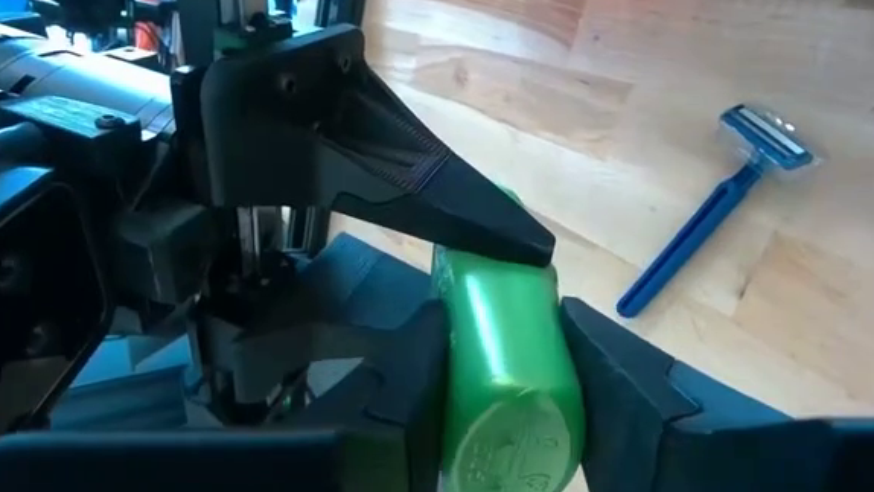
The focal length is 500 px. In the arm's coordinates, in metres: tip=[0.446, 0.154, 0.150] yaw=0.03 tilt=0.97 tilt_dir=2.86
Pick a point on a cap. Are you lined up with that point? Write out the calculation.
Cap: at (460, 358)
Where the gripper would land if lowered vertically: (805, 269)
Offset right in the picture ≈ 0.010 m (measured parallel to the ground, though from here the point appears left of the landing spot)
Offset up in the picture ≈ 0.000 m
Picture right, in the arm's axes = (cos(yaw), sin(yaw)) = (cos(0.03), sin(0.03)) = (1.000, 0.030)
Picture up, in the arm's axes = (-sin(yaw), cos(yaw)) = (-0.030, 1.000)
Move = offset right × picture right + offset up × picture up = 0.010 × (1.000, 0.030) + 0.000 × (-0.030, 1.000) = (0.010, 0.000) m
Target = tip + move = (0.446, 0.154) + (0.010, 0.000) = (0.456, 0.154) m
Length of the move = √(0.010² + 0.000²) = 0.010 m
Lined up (within 0.02 m)? 0.010 < 0.02, so yes
